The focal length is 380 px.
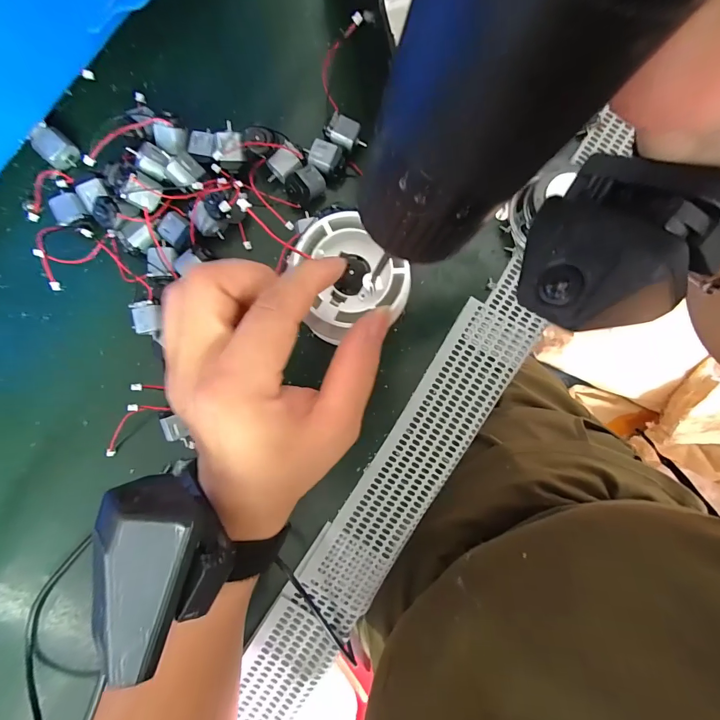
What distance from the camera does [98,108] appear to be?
25.1 centimetres

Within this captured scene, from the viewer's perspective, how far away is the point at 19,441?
25.3 cm

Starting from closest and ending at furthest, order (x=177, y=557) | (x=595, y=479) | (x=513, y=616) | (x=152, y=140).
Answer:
(x=177, y=557) → (x=513, y=616) → (x=152, y=140) → (x=595, y=479)

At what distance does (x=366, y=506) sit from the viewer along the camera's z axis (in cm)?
26.0

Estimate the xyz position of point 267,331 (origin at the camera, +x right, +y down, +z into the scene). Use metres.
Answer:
(-0.032, -0.010, 0.132)

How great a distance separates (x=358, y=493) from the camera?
0.261 m

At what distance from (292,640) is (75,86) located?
1.298ft

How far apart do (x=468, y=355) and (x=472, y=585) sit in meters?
0.139

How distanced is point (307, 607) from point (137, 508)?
0.179 m

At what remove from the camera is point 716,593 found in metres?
0.142

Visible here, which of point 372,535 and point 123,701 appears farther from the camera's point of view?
point 372,535

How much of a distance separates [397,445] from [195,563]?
0.150 meters

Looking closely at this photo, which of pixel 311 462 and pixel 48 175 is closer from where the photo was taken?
pixel 311 462

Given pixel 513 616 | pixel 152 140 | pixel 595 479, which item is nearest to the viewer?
pixel 513 616

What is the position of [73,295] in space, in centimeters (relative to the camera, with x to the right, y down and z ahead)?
(-19.4, -4.4, 25.5)

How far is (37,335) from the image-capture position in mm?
252

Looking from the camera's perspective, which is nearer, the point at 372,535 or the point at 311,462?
the point at 311,462

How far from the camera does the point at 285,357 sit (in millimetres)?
137

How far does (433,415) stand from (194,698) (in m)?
0.200

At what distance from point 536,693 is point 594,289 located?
160 millimetres

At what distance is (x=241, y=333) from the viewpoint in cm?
13.4

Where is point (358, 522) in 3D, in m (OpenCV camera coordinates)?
(-0.001, 0.112, 0.259)

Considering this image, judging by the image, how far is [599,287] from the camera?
0.088 metres
